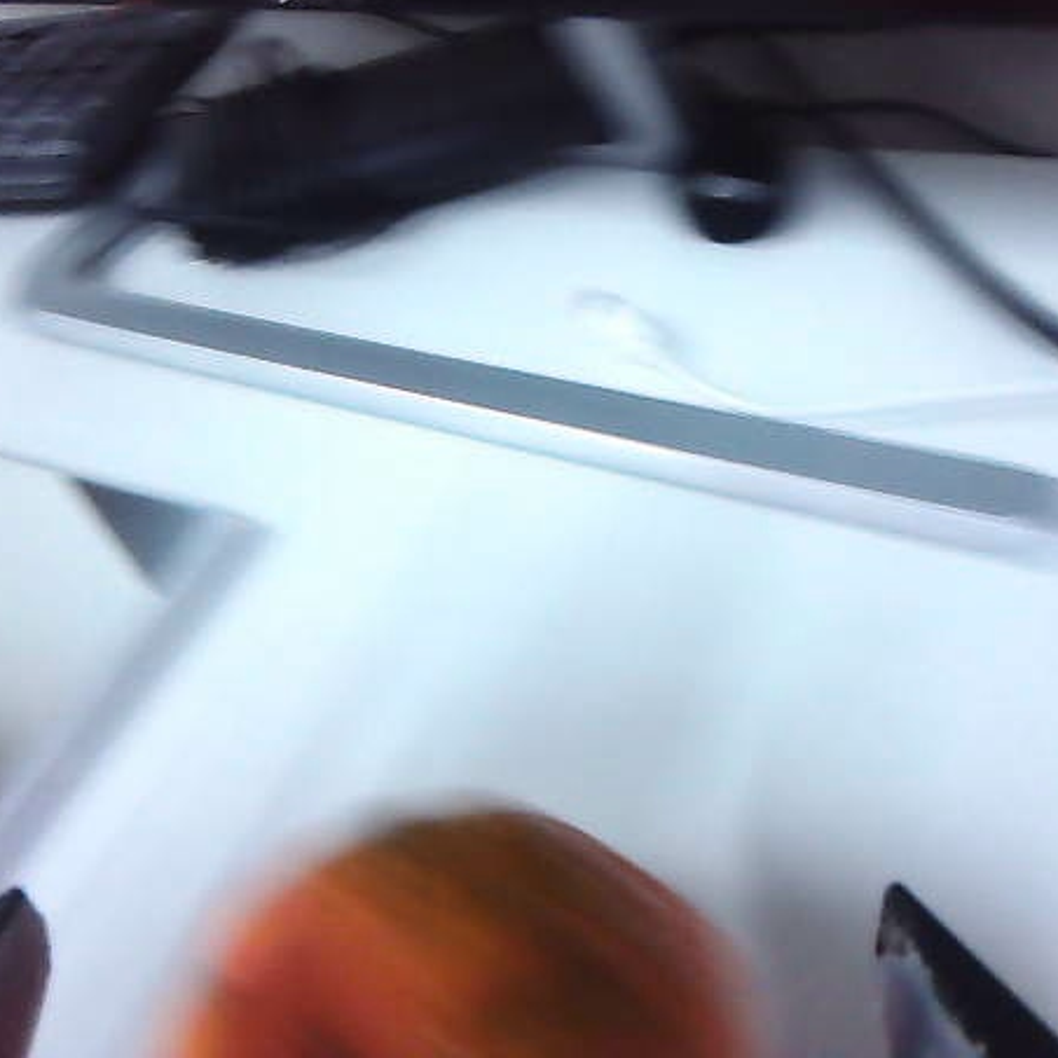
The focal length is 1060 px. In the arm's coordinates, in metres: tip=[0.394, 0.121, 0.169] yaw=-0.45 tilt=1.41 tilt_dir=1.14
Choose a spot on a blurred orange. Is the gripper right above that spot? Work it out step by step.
Blurred orange: at (478, 930)
Spot straight below the gripper: (492, 988)
Gap right in the picture ≈ -0.002 m
Gap up in the picture ≈ 0.006 m
Picture right, in the arm's axes = (cos(yaw), sin(yaw)) = (cos(-0.45), sin(-0.45)) = (0.900, -0.435)
Picture up, in the arm's axes = (-sin(yaw), cos(yaw)) = (0.435, 0.900)
Move = gap right × picture right + gap up × picture up = -0.002 × (0.900, -0.435) + 0.006 × (0.435, 0.900) = (0.001, 0.006) m
New position = tip + move = (0.394, 0.121) + (0.001, 0.006) = (0.395, 0.127) m
Distance to move = √(0.001² + 0.006²) = 0.006 m
Lined up (within 0.02 m)? 0.006 < 0.02, so yes
